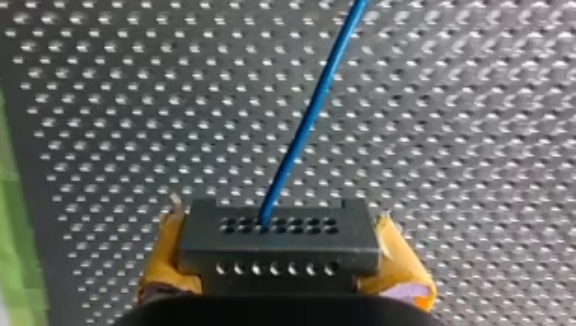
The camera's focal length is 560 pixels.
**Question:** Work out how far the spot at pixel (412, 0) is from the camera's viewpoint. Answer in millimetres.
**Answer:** roughly 369 millimetres

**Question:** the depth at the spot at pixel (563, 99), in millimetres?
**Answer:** roughly 403 millimetres

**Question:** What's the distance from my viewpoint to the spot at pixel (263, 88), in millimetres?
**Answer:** roughly 405 millimetres

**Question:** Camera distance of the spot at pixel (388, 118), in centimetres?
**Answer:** roughly 41.4 centimetres

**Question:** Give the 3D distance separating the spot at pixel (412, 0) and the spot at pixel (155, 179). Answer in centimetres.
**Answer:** roughly 23.7 centimetres

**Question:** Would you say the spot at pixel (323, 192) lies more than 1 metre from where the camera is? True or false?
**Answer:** false

